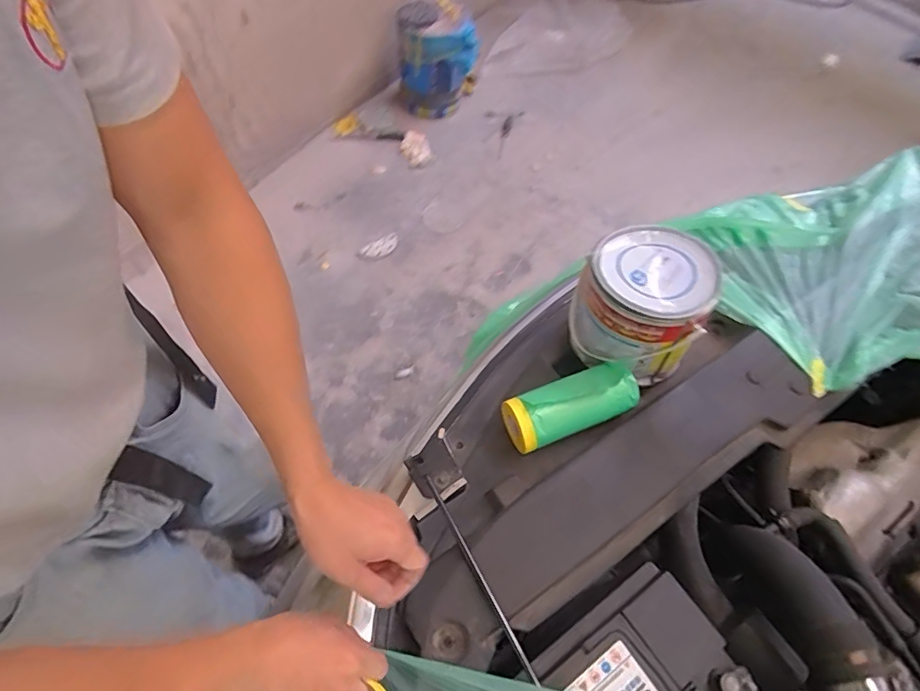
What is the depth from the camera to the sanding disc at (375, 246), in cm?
170.1
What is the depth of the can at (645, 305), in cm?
65.5
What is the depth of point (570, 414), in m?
0.601
